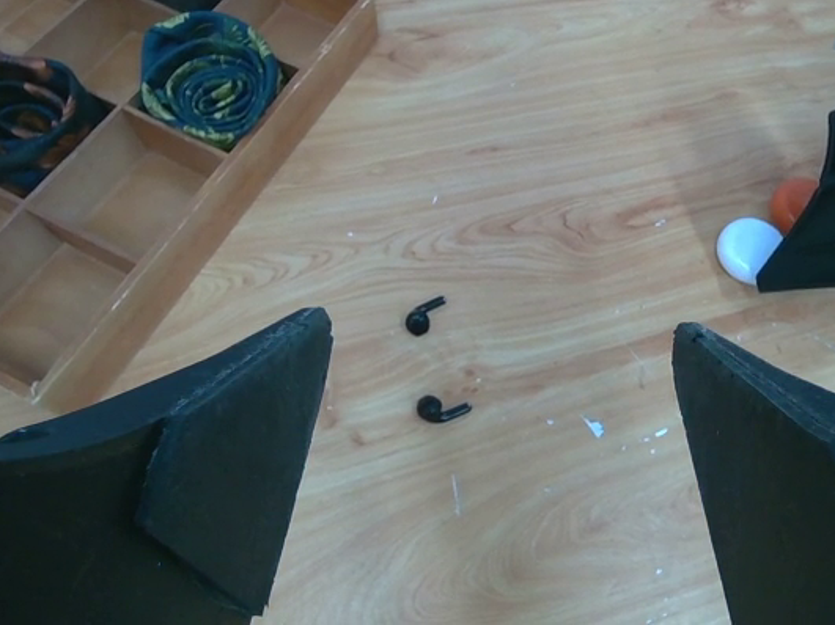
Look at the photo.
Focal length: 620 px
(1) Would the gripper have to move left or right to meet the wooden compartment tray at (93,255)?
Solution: left
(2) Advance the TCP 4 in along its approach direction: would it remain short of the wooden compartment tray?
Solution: yes
